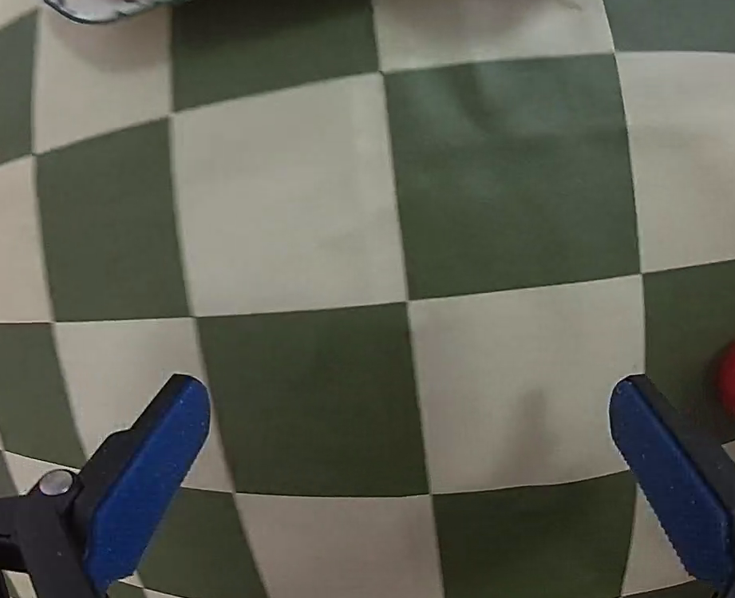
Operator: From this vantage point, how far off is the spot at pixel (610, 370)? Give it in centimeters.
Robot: about 15.1 cm
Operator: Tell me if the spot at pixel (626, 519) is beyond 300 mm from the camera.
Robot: nope
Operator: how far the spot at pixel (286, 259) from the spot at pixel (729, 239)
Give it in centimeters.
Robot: about 15.4 cm
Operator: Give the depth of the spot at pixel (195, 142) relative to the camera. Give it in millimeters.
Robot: about 160 mm
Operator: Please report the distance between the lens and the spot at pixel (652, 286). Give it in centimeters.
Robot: about 14.3 cm
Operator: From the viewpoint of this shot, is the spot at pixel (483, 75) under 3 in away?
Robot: nope
